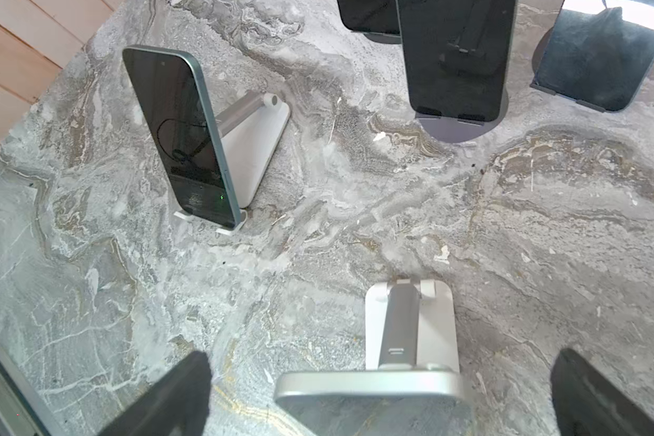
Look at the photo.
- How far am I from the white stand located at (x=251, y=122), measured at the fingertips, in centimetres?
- About 31.5 cm.
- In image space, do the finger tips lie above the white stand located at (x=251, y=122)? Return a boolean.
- False.
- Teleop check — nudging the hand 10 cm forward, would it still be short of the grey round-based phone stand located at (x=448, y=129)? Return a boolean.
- True
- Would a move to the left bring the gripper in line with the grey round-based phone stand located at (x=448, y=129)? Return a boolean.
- False
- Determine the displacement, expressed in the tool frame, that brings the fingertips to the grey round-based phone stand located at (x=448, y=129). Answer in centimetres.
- Right 6.6 cm / down 2.7 cm / forward 23.8 cm.
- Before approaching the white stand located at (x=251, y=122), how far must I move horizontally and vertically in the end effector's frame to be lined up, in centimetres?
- Left 12.8 cm / down 3.8 cm.
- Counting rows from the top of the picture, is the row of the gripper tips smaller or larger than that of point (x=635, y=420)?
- Smaller.
